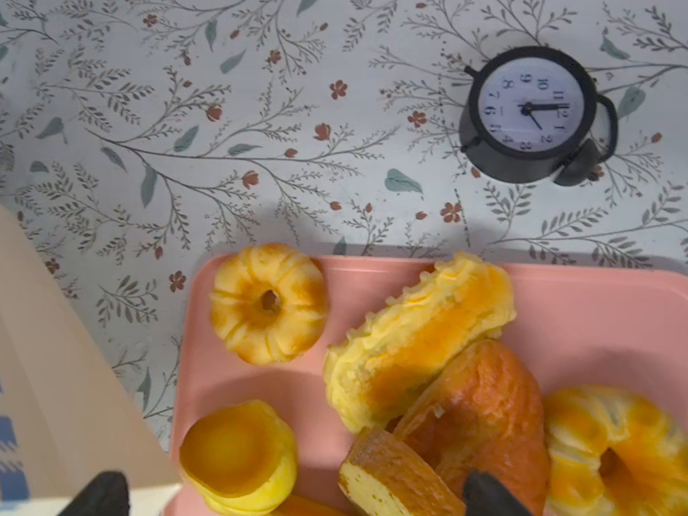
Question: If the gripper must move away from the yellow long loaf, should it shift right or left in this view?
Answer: left

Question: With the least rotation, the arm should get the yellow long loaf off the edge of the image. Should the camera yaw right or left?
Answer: left

